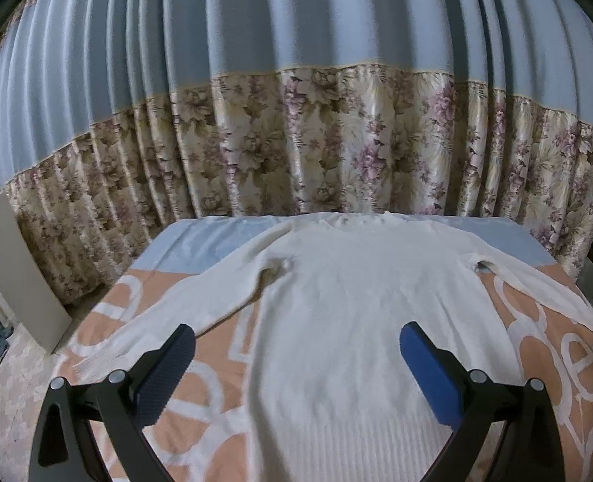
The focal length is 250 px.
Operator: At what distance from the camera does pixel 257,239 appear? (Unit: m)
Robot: 0.503
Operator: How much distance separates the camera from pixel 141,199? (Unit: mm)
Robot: 812
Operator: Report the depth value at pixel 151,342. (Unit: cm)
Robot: 30.5
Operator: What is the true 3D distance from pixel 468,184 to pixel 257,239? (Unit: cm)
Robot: 67.2
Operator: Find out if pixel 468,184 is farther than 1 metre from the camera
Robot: Nope
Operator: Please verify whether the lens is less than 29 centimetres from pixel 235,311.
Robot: Nope
